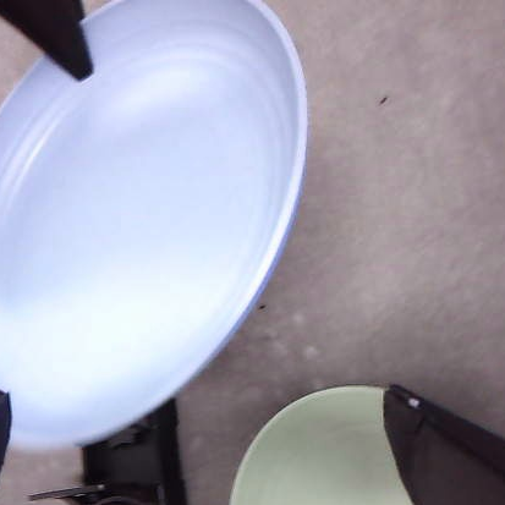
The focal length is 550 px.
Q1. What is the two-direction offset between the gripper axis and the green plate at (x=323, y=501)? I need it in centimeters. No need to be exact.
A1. Move the gripper 8 cm right and 18 cm down.

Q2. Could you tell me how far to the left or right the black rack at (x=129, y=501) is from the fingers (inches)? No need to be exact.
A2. About 2 in left, I think.

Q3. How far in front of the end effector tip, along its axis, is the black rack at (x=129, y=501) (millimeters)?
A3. 245 mm in the pointing direction.

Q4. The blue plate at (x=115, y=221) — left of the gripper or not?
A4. Yep

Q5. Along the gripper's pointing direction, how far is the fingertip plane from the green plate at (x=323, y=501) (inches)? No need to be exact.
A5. Close to 7 in.

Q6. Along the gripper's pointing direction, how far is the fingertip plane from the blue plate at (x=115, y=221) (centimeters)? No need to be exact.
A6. It's 15 cm.

